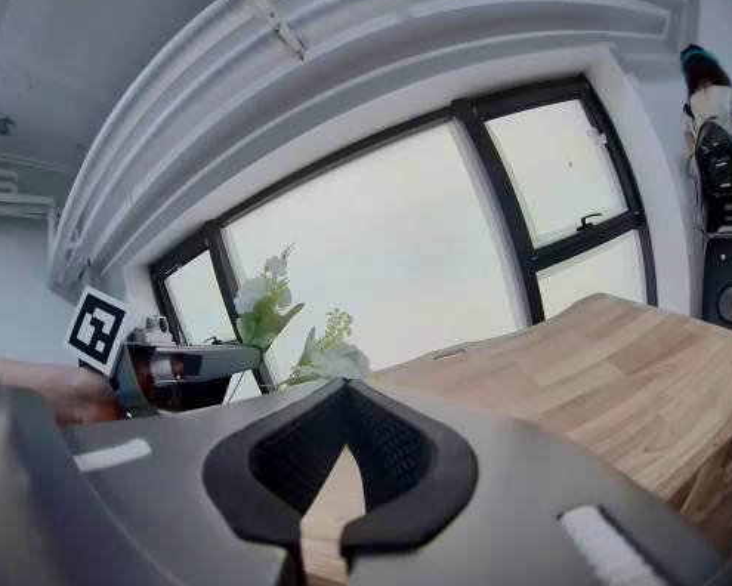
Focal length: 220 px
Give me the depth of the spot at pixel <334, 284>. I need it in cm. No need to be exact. 123
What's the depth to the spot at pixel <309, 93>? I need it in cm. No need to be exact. 74
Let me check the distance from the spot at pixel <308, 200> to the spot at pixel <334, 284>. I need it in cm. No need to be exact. 51
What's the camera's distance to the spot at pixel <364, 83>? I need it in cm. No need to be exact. 70
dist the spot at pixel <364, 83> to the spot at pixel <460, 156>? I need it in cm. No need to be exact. 59
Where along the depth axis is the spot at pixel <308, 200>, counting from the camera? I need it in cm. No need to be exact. 117
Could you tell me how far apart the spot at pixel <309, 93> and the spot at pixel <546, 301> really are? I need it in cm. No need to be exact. 154
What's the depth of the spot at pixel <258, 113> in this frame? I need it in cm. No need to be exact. 78
